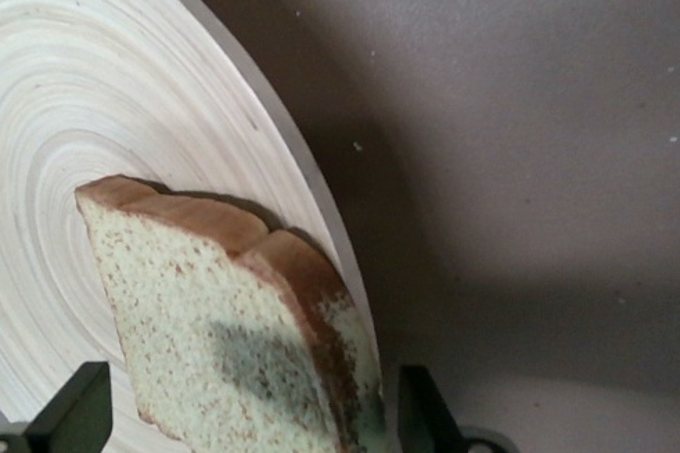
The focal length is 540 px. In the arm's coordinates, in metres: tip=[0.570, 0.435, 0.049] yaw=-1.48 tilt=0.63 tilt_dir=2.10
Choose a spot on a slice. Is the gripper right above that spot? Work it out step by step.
Slice: pixel (249, 365)
Spot straight below the gripper: (259, 380)
Offset right in the picture ≈ -0.002 m
Offset up in the picture ≈ 0.006 m
Picture right, in the arm's axes = (cos(yaw), sin(yaw)) = (cos(-1.48), sin(-1.48)) = (0.091, -0.996)
Picture up, in the arm's axes = (-sin(yaw), cos(yaw)) = (0.996, 0.091)
Move = offset right × picture right + offset up × picture up = -0.002 × (0.091, -0.996) + 0.006 × (0.996, 0.091) = (0.006, 0.003) m
Target = tip + move = (0.570, 0.435) + (0.006, 0.003) = (0.576, 0.438) m
Distance to move = √(0.006² + 0.003²) = 0.007 m
Lined up (within 0.02 m)? 0.007 < 0.02, so yes
